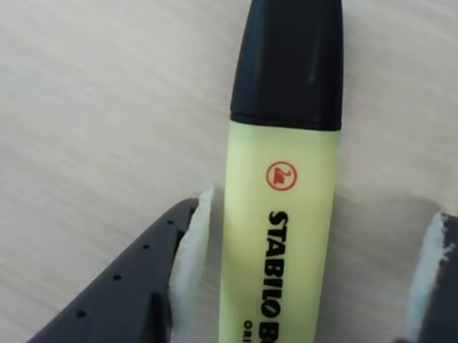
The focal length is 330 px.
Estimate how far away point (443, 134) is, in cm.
11.3
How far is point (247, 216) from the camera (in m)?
0.107
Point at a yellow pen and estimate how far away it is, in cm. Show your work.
Location: (287, 95)
Endpoints: (225, 186), (333, 194)
Size in pixels = √((333 − 225)² + (194 − 186)²) = 108 px
True size ≈ 3.4 cm
Distance = focal length × true size / size in pixels = 330 × 3.4 / 108 = 10.4 cm
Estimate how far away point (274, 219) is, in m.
0.106
